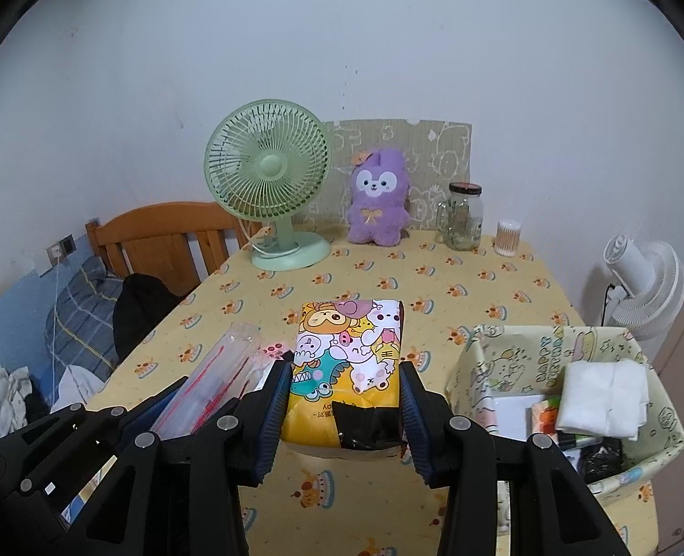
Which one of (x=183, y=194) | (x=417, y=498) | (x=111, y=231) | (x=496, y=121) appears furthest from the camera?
(x=111, y=231)

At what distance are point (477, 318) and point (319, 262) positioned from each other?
326 millimetres

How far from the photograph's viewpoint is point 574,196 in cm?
54.6

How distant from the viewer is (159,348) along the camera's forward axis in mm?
364

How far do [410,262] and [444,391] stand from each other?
30.8cm

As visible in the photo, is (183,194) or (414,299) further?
(183,194)

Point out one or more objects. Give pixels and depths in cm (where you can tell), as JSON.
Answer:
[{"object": "purple plush toy", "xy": [377, 203], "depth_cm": 59.4}, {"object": "glass jar", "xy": [462, 217]}, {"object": "green desk fan", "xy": [271, 182], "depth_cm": 43.8}, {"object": "colourful cartoon-print tissue pack", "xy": [345, 357], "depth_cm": 11.5}, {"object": "cotton-swab tub", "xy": [507, 237], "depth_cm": 54.1}, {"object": "fabric-lined basket", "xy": [658, 446]}]

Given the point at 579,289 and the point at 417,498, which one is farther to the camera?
the point at 579,289

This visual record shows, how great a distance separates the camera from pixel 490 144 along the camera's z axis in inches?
22.12

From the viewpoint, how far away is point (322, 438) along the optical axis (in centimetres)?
9.2

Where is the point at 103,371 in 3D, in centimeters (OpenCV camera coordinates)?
(-74.9, 27.3, 61.8)

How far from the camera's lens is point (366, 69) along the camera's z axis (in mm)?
540

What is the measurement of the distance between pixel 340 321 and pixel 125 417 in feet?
0.357

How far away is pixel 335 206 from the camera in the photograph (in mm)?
730

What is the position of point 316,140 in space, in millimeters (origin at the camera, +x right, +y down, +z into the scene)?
(-43, -236, 445)

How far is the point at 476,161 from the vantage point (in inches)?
23.33

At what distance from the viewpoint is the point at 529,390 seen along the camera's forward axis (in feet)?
0.742

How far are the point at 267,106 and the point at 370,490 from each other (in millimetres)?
518
